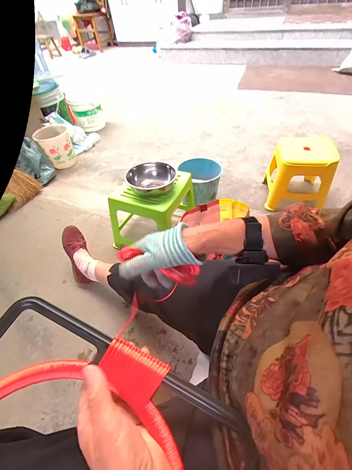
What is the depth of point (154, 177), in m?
0.875
